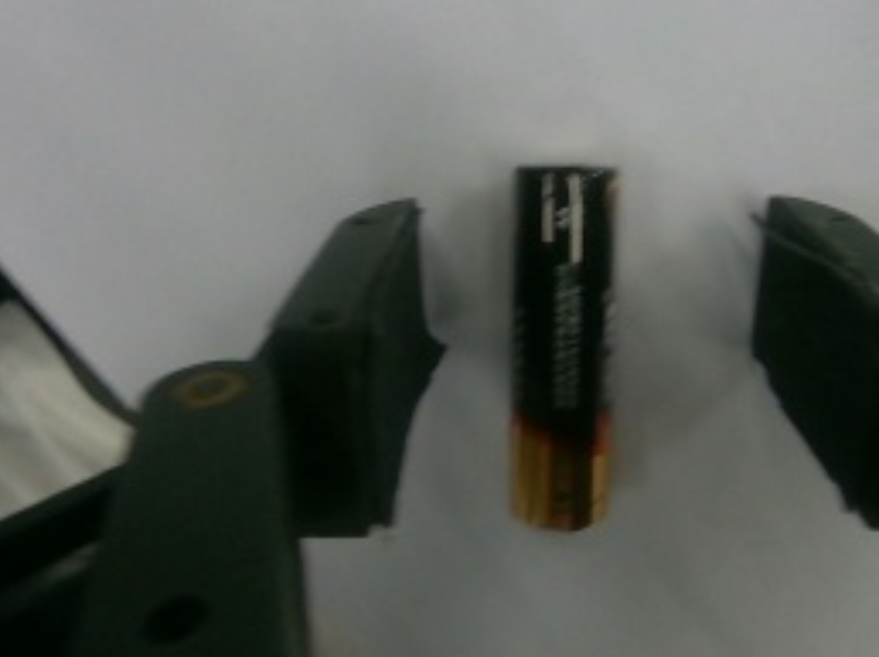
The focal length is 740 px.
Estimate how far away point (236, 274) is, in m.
0.12
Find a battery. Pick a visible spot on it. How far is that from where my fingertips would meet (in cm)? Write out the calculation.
Where the fingertips would meet: at (595, 315), depth ≈ 11.2 cm
Battery: at (560, 345), depth ≈ 10.1 cm
Forward = object depth − fingertip depth = 10.1 − 11.2 = -1.1 cm
Right of the fingertips ≈ -0.6 cm
Down from the fingertips ≈ 0.4 cm
Total distance = √(forward² + right² + down²) = √((-1.1)² + (-0.6)² + 0.4²) = 1.3 cm
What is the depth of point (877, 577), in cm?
11.5
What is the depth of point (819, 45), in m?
0.10
